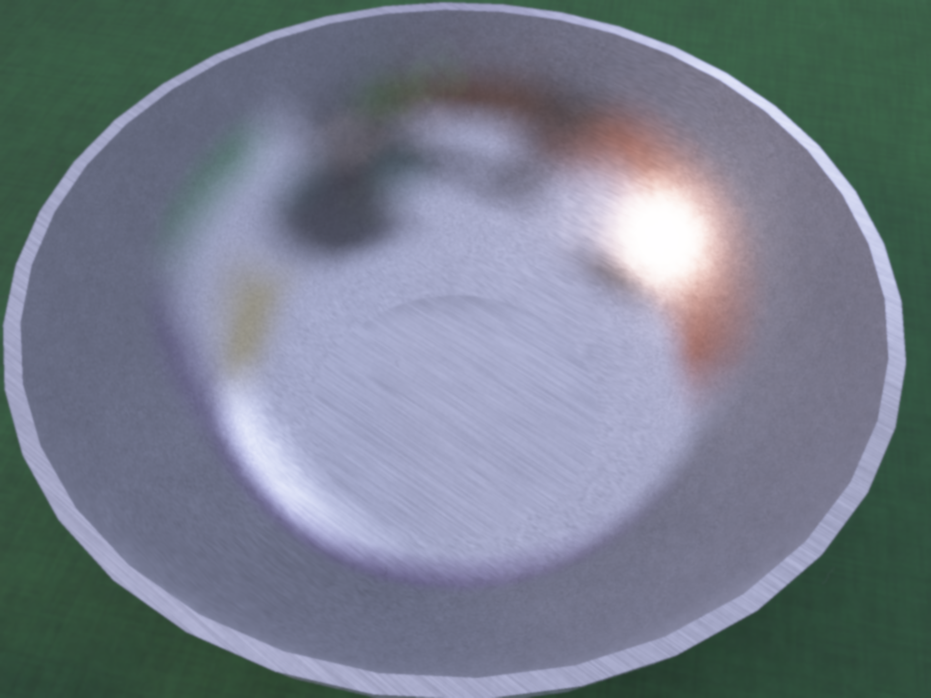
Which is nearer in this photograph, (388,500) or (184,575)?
(184,575)

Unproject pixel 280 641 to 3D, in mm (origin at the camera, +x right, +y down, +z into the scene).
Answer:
(-31, 49, 156)

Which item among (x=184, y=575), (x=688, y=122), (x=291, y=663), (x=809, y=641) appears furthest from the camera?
(x=688, y=122)

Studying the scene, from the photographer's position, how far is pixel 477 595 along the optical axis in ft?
0.629

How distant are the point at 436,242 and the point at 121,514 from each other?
0.381ft

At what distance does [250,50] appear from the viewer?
222 millimetres

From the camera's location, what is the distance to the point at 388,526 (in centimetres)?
20.6

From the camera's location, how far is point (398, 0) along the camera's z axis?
333mm

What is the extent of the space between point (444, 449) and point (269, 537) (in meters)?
0.046

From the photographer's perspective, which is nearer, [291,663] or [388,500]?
[291,663]

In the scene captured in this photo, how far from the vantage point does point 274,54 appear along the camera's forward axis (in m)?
0.226

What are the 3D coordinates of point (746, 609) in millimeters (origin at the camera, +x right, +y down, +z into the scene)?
(42, 39, 141)

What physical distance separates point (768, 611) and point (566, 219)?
109 mm

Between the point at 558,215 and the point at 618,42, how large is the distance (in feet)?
0.152

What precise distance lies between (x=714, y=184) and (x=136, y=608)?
6.45 inches

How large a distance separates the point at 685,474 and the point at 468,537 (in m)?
0.050

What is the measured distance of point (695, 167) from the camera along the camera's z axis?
0.750 ft

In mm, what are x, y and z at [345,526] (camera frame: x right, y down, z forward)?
(-26, 39, 205)

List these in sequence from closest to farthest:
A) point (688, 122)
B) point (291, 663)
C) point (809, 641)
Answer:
1. point (291, 663)
2. point (809, 641)
3. point (688, 122)

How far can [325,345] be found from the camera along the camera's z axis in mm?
235

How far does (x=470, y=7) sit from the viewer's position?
23.3cm

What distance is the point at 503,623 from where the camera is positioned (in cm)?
18.1
